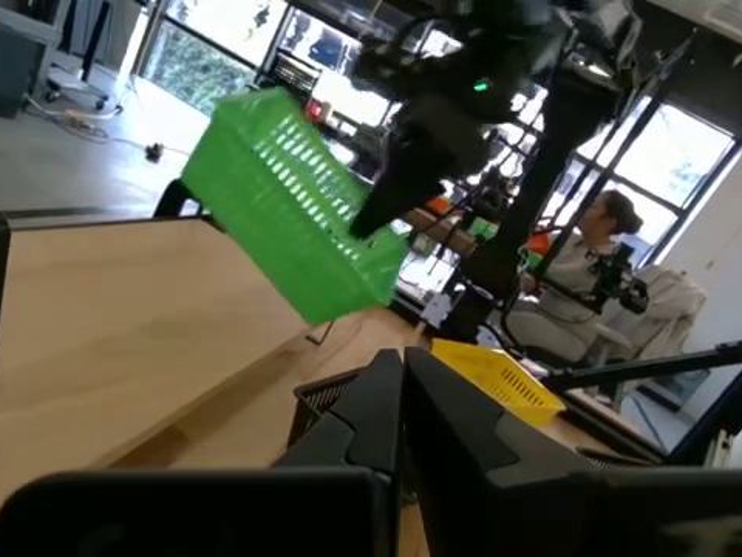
To fit around the green basket at (x=265, y=175), the fingers should spread 10 centimeters.
From the lens, the green basket at (x=265, y=175) is about 33 centimeters away.
At full length, the green basket at (x=265, y=175) measures close to 16 centimeters.
The yellow basket at (x=489, y=369) sits 66 centimeters from the camera.
